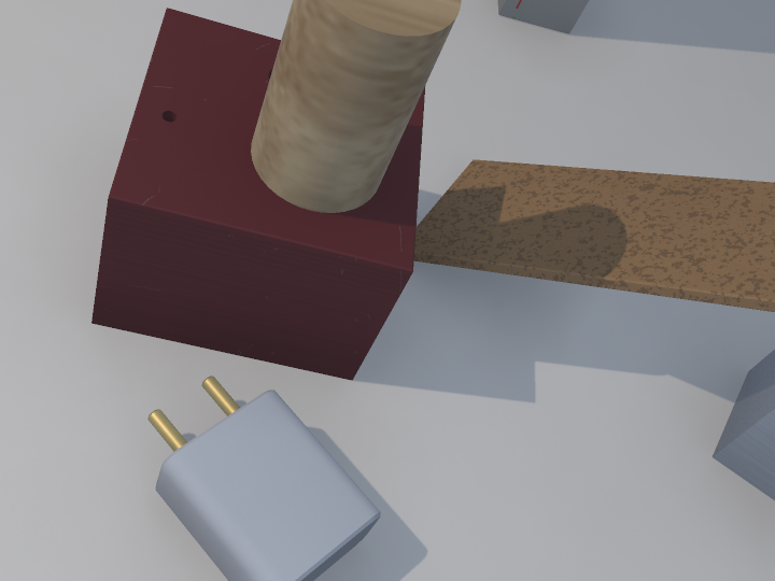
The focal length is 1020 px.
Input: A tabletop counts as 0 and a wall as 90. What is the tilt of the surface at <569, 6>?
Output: 90°
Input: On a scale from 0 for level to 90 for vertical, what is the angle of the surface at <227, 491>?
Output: 0°
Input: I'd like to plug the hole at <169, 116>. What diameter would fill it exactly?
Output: 4 mm
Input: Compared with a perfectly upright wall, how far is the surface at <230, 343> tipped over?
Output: 0°
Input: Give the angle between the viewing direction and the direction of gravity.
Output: 39°
